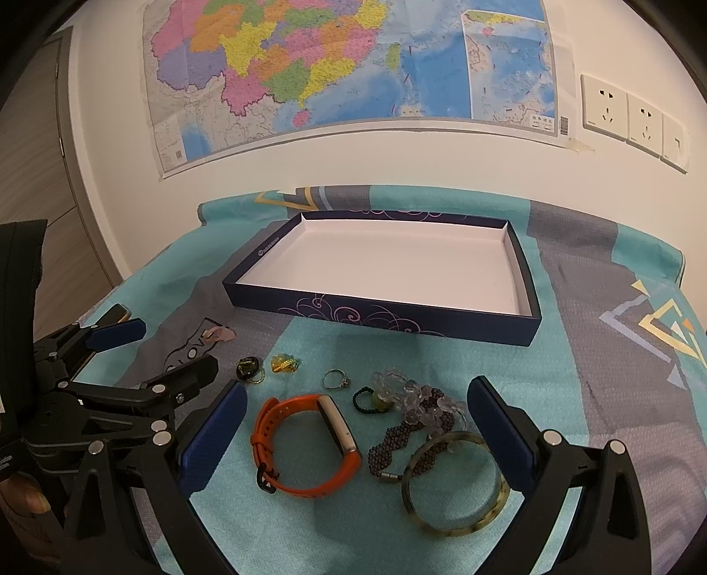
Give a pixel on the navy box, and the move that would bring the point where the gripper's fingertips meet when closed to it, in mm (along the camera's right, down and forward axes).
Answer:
(388, 317), offset (25, -27, 84)

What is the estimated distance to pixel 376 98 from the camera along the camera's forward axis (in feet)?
1.054

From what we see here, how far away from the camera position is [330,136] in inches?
15.18

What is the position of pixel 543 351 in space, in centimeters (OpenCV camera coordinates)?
(15.2, 3.7, 17.9)

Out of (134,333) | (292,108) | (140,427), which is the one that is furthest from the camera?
(292,108)

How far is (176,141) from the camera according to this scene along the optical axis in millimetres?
480

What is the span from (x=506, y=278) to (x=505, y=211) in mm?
155

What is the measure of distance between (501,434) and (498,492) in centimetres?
8.1

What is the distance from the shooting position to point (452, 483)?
12.2cm

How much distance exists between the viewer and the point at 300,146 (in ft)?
1.354

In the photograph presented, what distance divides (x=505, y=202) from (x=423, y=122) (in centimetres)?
16.9

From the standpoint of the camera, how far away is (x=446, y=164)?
0.353 meters

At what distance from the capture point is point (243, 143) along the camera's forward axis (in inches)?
17.32

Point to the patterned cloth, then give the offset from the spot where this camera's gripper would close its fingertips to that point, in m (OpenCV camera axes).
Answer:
(575, 354), offset (0.182, 0.004, 0.040)

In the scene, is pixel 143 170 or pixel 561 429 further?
pixel 143 170

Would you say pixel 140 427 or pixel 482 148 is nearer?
pixel 140 427

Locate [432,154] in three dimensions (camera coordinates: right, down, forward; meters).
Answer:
(0.116, -0.228, 0.351)

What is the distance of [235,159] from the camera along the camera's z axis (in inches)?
18.47
